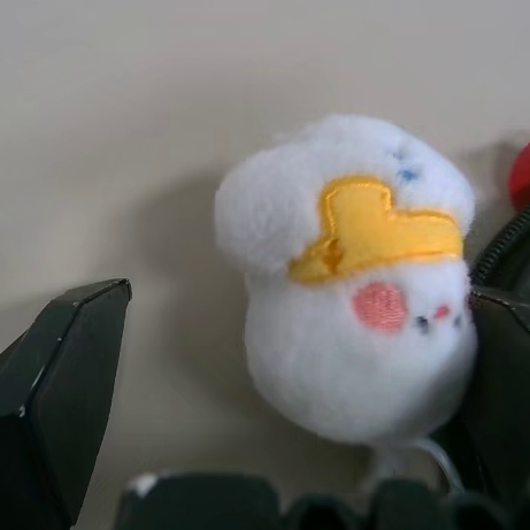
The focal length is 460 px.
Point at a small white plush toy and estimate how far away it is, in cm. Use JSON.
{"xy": [359, 282], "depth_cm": 7.9}
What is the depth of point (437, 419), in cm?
7.9
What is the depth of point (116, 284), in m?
0.093
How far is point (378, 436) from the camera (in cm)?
8.1
